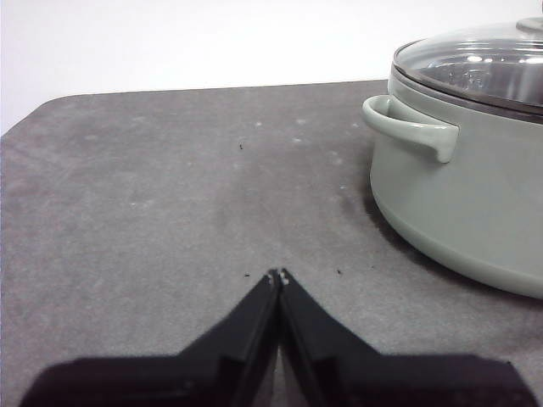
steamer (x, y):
(x=463, y=169)
